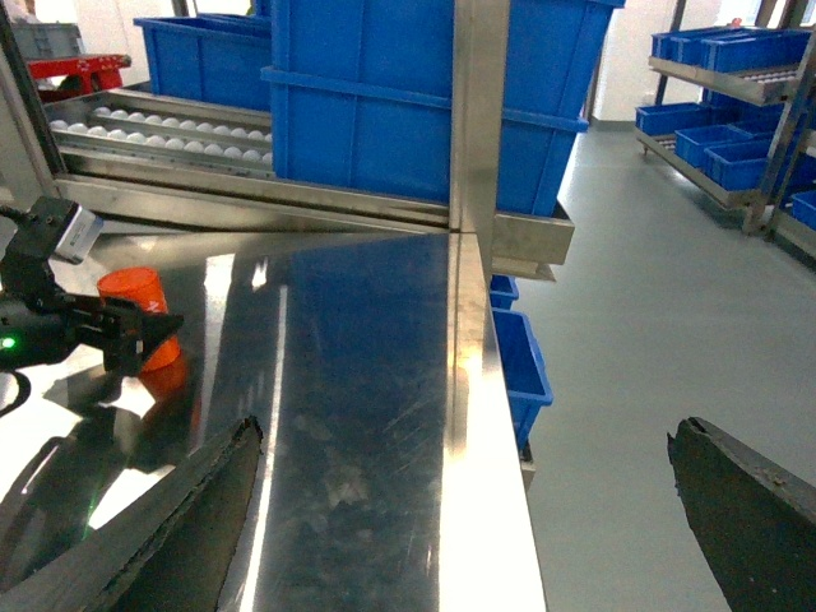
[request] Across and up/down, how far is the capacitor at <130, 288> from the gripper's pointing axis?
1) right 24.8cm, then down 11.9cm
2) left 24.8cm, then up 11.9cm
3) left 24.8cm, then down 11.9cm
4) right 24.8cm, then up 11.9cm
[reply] 3
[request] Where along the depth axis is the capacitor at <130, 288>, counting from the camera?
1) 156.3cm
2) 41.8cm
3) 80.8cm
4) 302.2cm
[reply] 2
